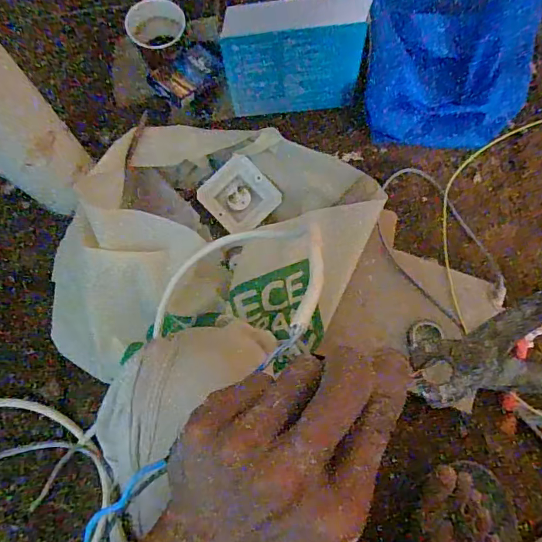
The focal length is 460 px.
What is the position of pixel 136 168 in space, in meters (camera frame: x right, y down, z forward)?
(-0.164, -0.125, 0.559)

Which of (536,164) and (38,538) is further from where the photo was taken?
(536,164)

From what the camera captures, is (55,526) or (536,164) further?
(536,164)

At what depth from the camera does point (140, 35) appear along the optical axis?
0.575m

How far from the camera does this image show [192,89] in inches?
23.94

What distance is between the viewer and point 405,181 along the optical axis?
2.163 feet

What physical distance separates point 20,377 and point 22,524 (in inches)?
6.96

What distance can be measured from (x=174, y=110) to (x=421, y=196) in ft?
1.186

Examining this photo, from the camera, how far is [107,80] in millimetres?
547

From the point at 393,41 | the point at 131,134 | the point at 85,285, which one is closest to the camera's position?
the point at 85,285

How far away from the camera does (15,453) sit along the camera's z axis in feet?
1.877

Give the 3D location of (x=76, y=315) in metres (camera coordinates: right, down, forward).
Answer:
(-0.228, 0.052, 0.536)

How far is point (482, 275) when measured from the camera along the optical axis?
0.625m

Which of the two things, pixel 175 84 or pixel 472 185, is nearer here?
pixel 175 84

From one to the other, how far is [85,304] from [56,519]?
28.6cm

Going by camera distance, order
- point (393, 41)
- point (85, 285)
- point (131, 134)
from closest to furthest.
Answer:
point (85, 285) → point (131, 134) → point (393, 41)

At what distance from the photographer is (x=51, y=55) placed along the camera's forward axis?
1.659ft

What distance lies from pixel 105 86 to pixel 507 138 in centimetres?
55.5

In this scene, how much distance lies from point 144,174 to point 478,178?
0.471 m

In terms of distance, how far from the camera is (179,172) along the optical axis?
0.592 m

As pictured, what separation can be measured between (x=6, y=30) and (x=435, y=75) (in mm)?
536

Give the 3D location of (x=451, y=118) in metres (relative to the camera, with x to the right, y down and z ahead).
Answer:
(0.261, -0.220, 0.662)

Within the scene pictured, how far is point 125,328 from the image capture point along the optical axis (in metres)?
0.503
